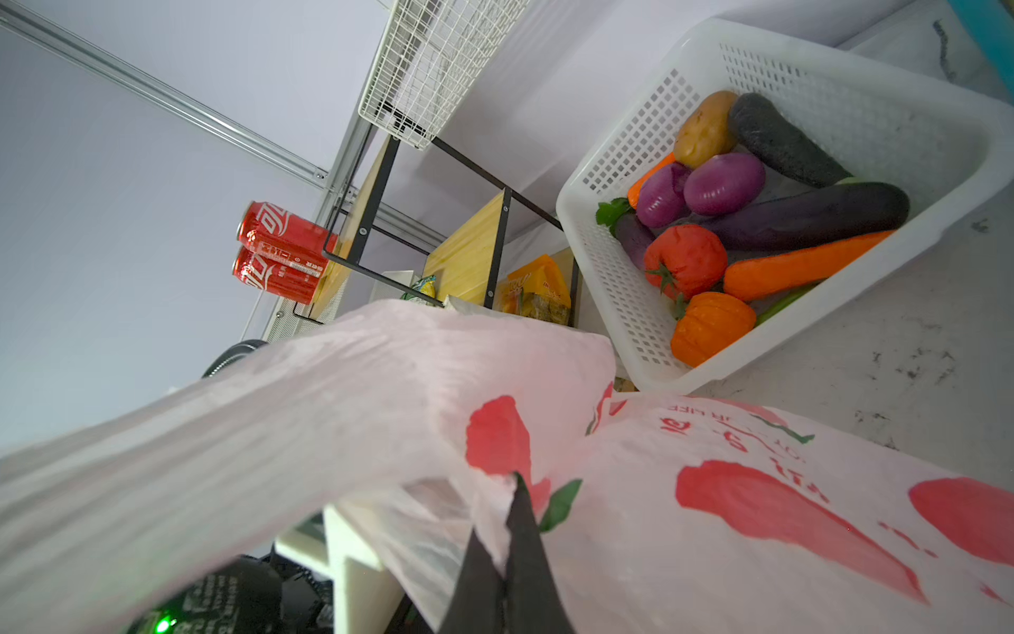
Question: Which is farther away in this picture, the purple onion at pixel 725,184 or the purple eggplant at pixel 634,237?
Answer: purple eggplant

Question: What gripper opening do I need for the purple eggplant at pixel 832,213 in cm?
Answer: 4.4

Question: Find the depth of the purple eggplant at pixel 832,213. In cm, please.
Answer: 28.5

